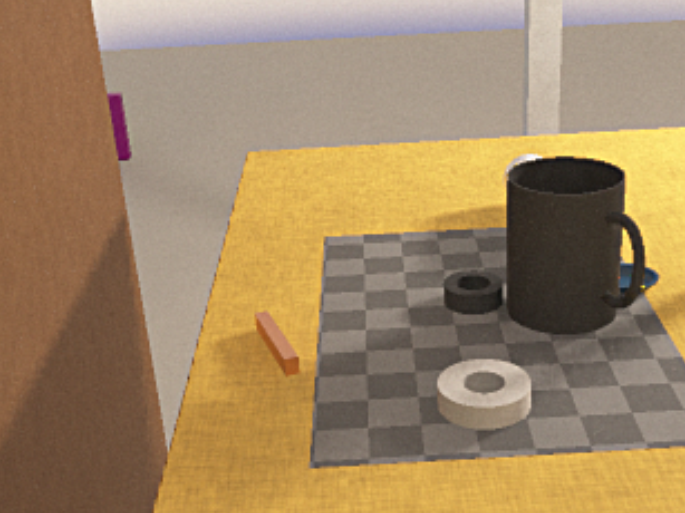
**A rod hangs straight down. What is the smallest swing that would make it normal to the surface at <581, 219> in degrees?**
90 deg

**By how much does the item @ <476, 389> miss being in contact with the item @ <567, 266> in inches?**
3.5 in

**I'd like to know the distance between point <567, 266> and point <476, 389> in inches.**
5.3 in

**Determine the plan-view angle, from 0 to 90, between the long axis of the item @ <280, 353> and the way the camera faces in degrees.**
18 deg

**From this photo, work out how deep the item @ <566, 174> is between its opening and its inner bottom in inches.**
4.8 in

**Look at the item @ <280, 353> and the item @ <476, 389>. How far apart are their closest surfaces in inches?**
4.7 in

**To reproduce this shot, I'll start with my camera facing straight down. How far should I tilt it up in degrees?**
67 deg

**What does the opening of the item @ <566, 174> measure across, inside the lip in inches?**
3.7 in

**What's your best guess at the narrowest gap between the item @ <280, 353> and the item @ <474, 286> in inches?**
6.1 in

